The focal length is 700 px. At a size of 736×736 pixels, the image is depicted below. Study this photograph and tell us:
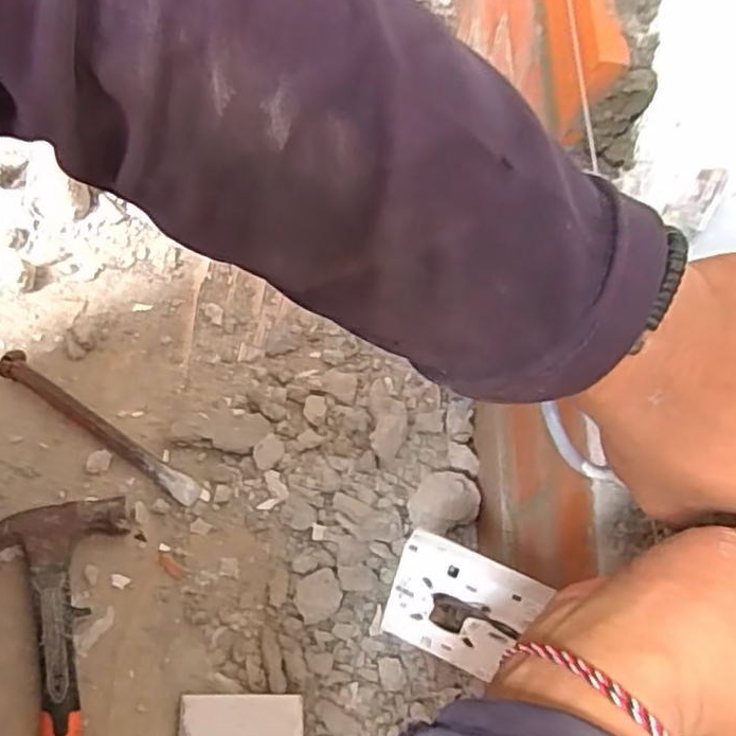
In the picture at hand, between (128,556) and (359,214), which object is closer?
(359,214)

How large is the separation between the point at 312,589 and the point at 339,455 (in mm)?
119

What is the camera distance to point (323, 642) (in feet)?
1.62

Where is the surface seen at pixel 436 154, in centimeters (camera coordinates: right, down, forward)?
(1.7, -5.7, 20.3)

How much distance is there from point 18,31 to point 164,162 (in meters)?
0.05

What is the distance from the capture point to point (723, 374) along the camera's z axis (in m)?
0.24

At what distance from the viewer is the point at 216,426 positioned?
57.1 cm

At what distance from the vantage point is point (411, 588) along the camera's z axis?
16.80 inches

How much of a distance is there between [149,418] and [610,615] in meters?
0.45

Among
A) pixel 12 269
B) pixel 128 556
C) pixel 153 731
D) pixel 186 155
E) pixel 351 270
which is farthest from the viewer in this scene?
pixel 12 269

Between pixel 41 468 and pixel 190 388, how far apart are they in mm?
141

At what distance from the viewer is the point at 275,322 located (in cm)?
65.7

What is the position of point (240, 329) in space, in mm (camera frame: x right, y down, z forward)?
(-119, -34, 645)

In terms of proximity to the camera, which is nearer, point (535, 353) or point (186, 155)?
point (186, 155)

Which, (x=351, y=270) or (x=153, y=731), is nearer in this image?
(x=351, y=270)

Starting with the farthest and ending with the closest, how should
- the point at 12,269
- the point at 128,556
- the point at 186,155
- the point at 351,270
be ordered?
1. the point at 12,269
2. the point at 128,556
3. the point at 351,270
4. the point at 186,155

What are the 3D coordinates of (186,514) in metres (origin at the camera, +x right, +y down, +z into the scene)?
(-0.144, 0.116, 0.536)

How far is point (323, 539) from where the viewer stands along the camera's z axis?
1.765 feet

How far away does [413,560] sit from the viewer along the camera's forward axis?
41.4 cm

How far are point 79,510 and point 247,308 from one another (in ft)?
0.83

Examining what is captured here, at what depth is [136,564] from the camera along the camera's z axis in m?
0.51

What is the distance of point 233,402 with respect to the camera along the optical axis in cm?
59.6

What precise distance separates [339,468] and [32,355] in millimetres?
290
